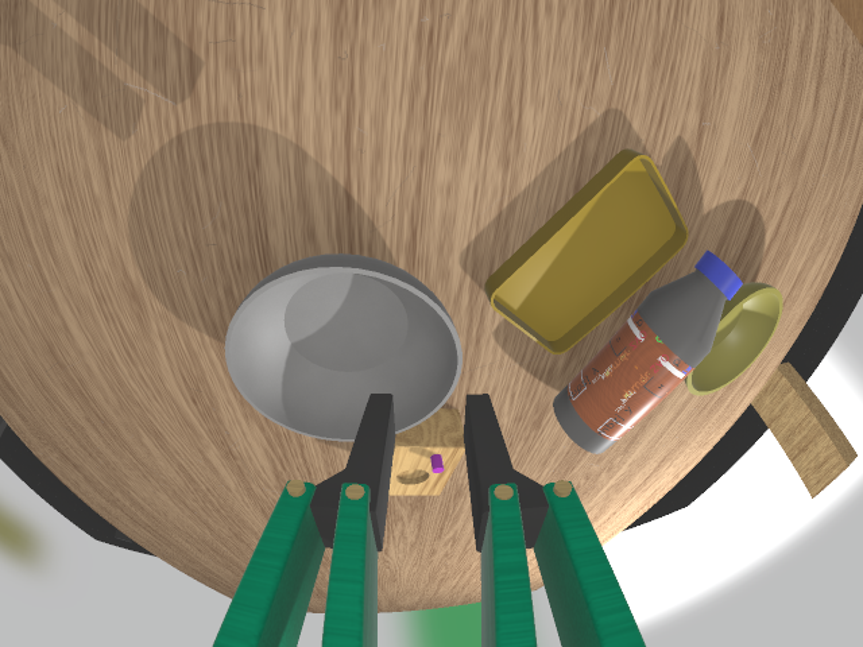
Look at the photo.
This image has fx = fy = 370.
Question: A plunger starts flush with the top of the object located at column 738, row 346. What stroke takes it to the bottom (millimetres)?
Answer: 27 millimetres

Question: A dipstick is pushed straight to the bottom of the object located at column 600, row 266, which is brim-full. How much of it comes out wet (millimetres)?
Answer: 10 millimetres

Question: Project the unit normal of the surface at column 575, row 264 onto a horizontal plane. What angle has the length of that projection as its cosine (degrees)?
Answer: 90 degrees

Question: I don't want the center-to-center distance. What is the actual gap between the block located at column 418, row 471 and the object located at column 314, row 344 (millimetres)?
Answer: 18 millimetres

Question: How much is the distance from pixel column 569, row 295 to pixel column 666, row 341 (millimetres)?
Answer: 61 millimetres

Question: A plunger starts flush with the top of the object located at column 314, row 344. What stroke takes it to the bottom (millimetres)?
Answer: 33 millimetres

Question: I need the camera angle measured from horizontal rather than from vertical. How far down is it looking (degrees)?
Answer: 51 degrees

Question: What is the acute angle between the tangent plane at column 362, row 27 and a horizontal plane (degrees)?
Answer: 0 degrees

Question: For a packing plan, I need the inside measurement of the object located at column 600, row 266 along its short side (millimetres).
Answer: 65 millimetres

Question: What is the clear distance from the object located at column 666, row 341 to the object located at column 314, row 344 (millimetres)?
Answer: 87 millimetres

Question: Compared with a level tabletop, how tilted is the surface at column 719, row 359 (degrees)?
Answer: 45 degrees

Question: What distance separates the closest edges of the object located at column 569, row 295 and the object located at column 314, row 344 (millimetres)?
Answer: 24 millimetres

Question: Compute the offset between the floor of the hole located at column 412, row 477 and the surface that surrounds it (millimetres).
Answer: 5 millimetres

